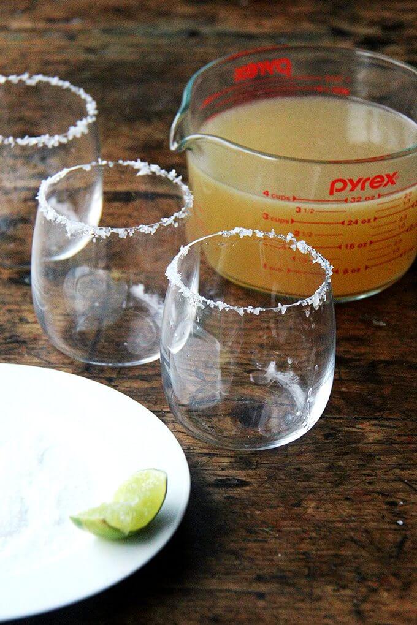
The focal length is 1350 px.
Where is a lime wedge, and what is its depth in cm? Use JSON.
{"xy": [127, 506], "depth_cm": 55.7}
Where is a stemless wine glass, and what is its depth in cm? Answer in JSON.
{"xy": [249, 339], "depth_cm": 59.5}
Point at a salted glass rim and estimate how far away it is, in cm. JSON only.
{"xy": [250, 309], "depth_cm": 57.8}
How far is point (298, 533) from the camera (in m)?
0.582
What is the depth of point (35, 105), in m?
0.826
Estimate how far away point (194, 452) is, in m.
0.621
